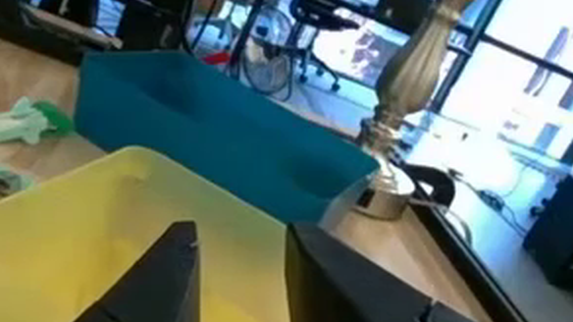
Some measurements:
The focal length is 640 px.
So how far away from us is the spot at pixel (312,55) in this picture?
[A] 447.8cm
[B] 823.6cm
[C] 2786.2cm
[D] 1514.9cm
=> A
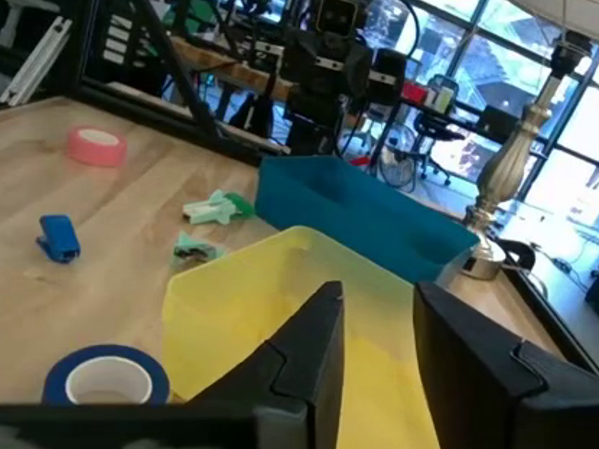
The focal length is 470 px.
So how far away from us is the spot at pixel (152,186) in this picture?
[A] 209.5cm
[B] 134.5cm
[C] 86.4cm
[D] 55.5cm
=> D
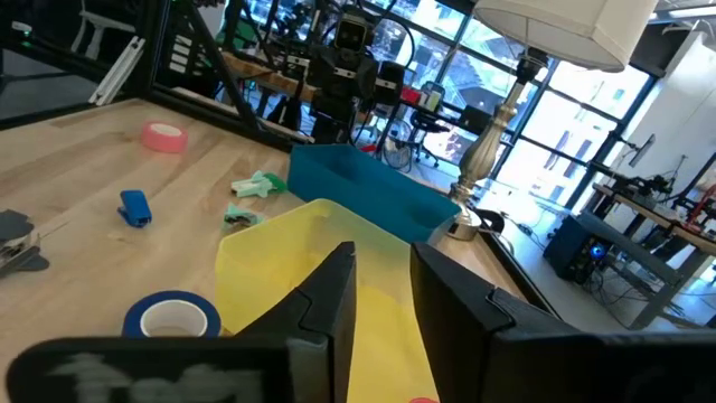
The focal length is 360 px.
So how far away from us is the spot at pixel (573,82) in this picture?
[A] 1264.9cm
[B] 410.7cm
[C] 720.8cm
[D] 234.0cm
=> B
